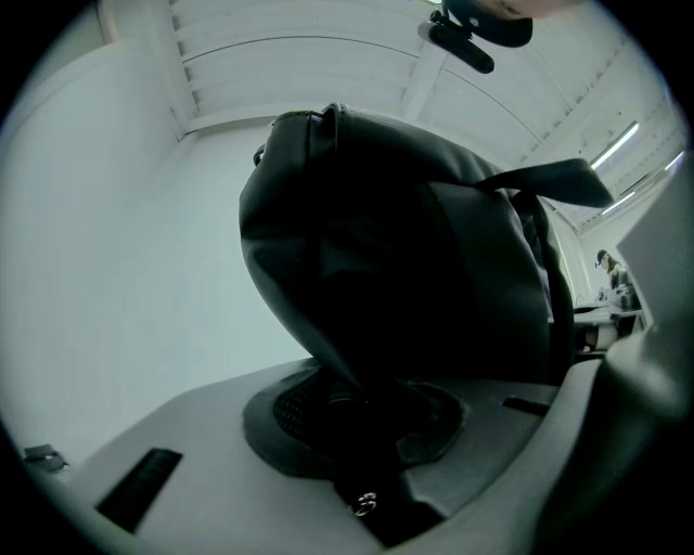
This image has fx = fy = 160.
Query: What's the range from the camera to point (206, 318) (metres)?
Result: Looks like 0.53 m.
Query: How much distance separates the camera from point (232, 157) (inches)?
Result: Approximately 31 in.
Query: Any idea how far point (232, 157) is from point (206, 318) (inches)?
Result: Straight line: 39 in.
